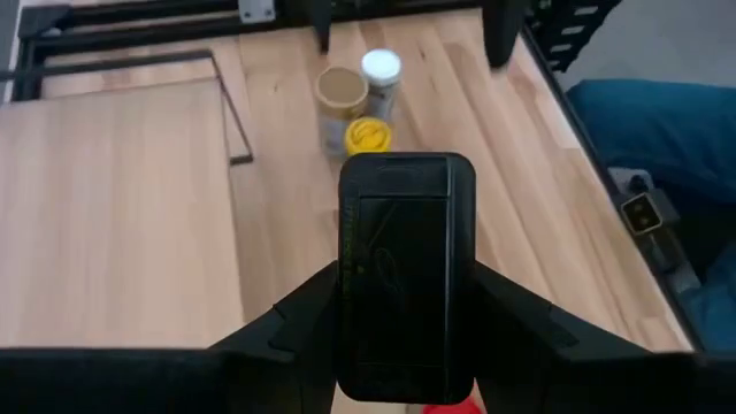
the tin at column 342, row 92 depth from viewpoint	404 millimeters.
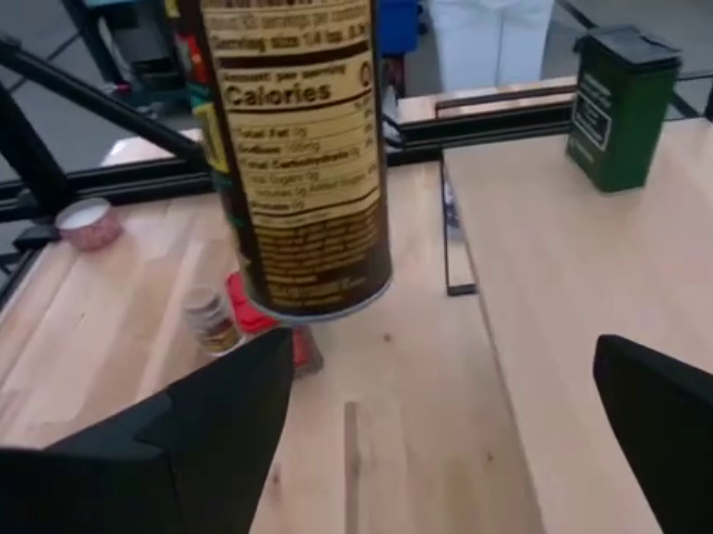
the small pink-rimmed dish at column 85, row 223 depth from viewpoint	573 millimeters.
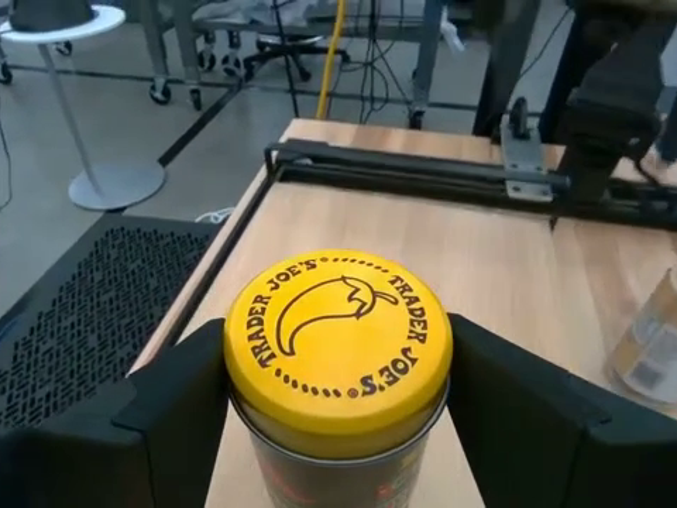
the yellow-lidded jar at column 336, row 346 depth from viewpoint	89 millimeters.
